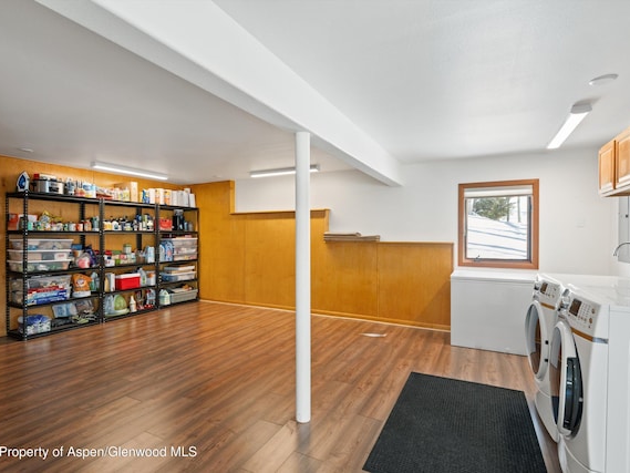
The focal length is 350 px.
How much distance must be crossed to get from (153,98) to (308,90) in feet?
3.98

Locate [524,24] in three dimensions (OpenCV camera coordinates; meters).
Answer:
(1.07, -1.08, 1.80)

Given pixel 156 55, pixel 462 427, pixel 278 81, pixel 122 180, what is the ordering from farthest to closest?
pixel 122 180
pixel 462 427
pixel 278 81
pixel 156 55

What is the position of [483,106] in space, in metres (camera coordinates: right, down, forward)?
(1.42, -1.10, 2.96)

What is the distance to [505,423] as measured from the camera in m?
2.59

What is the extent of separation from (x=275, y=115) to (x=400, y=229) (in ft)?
12.1

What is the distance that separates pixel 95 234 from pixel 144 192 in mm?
1044

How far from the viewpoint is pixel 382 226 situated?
5.56 m

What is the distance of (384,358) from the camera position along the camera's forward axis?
390cm

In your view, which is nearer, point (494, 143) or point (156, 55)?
point (156, 55)

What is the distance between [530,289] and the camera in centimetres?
411

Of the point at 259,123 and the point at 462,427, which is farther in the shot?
the point at 259,123

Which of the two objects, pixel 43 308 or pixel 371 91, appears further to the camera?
pixel 43 308

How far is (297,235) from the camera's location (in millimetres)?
2594

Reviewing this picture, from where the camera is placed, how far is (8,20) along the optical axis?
1.70 m

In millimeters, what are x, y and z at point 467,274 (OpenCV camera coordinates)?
(2010, 497, 4620)

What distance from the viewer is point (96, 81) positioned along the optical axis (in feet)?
7.75

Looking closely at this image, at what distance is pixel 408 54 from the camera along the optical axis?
2.10 meters

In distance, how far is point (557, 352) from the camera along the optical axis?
6.97 ft

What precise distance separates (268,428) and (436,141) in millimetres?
3374

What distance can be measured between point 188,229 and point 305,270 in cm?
498

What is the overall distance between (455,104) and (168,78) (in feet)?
7.29

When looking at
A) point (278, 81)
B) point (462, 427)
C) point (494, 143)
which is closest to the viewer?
point (278, 81)
